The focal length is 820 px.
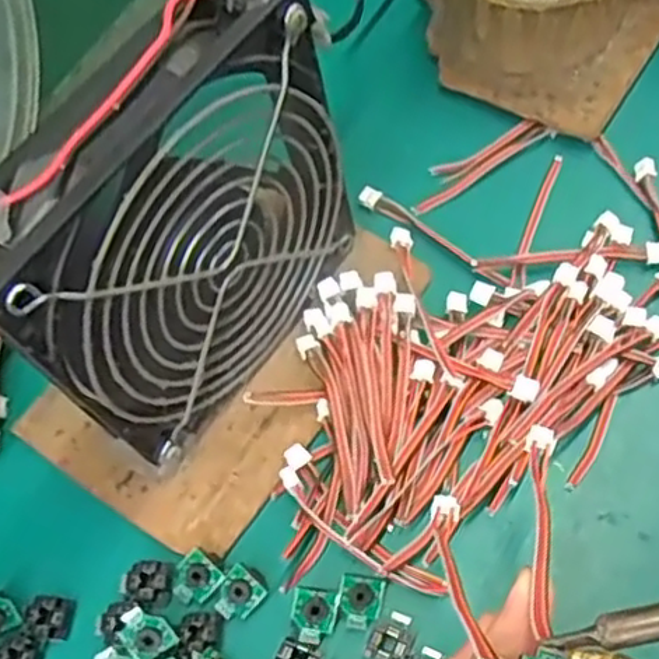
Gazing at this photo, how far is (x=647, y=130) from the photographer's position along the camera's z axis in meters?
0.35

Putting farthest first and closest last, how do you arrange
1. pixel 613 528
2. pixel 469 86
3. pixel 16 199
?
pixel 469 86
pixel 613 528
pixel 16 199

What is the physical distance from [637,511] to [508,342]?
0.258ft

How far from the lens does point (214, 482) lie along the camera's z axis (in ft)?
0.99

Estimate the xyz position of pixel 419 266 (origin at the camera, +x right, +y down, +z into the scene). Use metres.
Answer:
(0.038, -0.024, 0.333)

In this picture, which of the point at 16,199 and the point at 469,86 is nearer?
the point at 16,199

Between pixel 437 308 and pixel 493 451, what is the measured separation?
67mm

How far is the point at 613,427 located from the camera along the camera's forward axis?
0.29 metres

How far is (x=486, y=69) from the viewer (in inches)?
14.46

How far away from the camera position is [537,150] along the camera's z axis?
352 mm

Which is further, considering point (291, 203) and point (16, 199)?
point (291, 203)

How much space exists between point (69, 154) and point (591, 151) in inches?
8.52

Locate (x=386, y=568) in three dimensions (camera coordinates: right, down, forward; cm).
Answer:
(2.0, 8.2, 26.9)

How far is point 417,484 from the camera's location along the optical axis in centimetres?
28.7

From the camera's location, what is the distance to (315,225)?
0.30 metres

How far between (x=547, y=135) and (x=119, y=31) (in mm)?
206

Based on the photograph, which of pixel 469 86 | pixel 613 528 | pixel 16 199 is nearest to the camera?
pixel 16 199

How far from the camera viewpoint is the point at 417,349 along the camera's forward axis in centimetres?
30.4

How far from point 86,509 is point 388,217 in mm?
163

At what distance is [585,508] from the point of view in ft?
0.91

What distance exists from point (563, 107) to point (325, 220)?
12.2 centimetres

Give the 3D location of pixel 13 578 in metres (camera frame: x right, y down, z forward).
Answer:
(-0.111, 0.090, 0.299)
